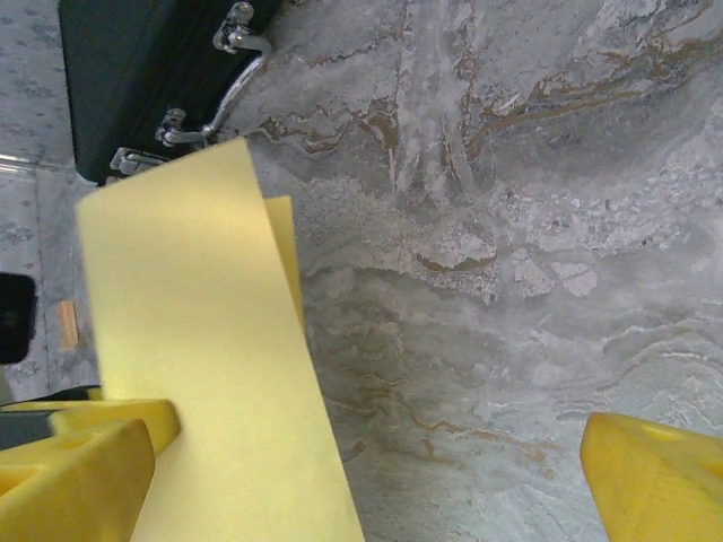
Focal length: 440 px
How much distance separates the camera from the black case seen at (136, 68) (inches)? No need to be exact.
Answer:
11
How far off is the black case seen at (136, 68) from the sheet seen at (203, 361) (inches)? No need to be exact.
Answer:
9
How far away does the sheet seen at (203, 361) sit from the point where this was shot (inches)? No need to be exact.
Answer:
7
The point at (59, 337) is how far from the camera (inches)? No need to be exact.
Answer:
25
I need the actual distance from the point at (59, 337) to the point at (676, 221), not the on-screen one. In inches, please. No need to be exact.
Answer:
29
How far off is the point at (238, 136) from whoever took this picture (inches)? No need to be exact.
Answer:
13
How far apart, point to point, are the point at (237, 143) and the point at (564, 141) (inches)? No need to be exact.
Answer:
5
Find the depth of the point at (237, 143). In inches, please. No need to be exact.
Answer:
7
